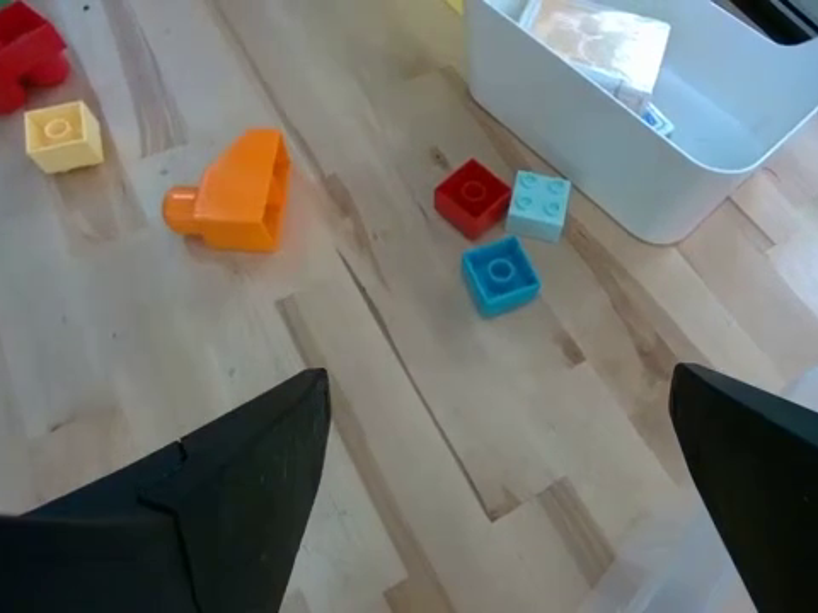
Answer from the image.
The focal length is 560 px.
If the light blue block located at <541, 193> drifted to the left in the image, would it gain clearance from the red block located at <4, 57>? no
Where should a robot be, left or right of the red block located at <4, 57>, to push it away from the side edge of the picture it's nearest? left
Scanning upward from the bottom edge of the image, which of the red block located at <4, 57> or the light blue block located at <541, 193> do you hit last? the red block
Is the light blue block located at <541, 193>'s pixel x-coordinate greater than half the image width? yes
